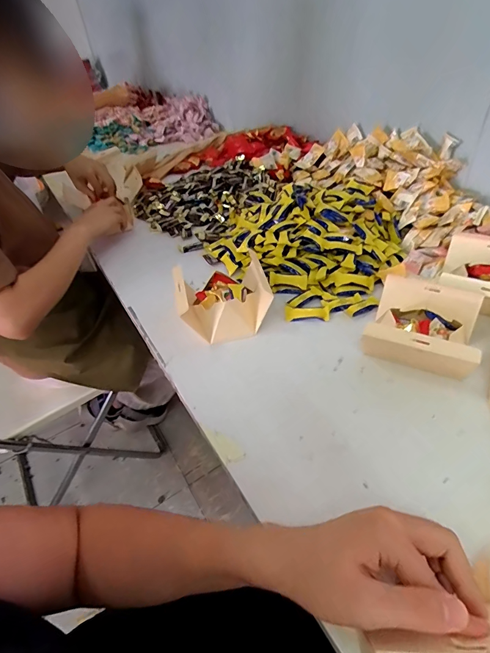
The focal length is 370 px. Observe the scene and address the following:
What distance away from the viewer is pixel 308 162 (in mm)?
920

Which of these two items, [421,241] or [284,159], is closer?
[421,241]

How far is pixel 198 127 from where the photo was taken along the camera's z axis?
1.44 metres

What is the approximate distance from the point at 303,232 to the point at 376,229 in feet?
0.45

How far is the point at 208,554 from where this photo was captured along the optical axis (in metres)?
0.32

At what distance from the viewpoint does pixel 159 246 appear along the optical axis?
2.667 ft

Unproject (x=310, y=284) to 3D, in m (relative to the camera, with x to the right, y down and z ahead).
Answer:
(0.112, -0.072, 0.622)

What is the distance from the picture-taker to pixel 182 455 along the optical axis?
3.927 feet

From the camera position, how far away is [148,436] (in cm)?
122.9

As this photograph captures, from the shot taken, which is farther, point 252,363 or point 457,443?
point 252,363

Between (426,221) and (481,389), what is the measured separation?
35.9 cm

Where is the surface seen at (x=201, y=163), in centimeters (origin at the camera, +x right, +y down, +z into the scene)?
(-13.6, -51.0, 114.0)

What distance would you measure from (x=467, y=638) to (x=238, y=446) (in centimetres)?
25.1

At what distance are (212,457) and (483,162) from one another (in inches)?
41.09

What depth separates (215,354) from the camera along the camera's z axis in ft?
1.76

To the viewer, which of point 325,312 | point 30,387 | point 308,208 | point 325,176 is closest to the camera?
point 325,312

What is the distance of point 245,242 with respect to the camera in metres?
0.70

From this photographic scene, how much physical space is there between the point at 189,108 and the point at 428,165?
1129mm

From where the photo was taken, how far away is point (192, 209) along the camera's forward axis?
89.0cm

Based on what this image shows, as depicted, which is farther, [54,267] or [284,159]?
[284,159]

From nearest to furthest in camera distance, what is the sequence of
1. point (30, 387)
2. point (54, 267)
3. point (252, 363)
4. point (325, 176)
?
point (252, 363) < point (54, 267) < point (325, 176) < point (30, 387)

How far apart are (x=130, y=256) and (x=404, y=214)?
574mm

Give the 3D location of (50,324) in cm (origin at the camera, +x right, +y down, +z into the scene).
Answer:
(-41.8, -0.3, 78.6)
